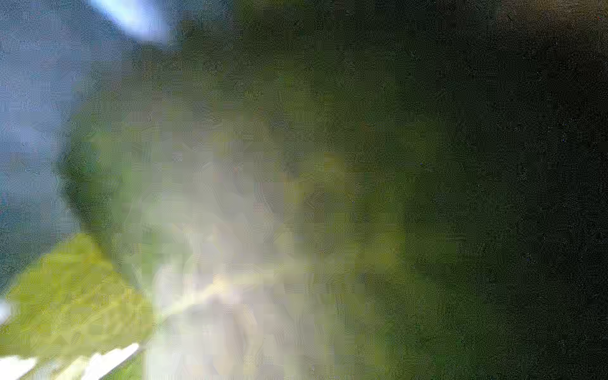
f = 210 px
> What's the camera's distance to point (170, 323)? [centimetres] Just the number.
5.7
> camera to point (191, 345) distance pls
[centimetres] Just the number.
5.6
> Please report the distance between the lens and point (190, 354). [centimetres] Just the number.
5.7
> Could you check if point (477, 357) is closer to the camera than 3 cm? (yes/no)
no
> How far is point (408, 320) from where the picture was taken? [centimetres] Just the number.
5.4
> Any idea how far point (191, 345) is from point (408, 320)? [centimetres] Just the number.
5.7
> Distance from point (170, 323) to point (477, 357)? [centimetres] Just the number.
8.8
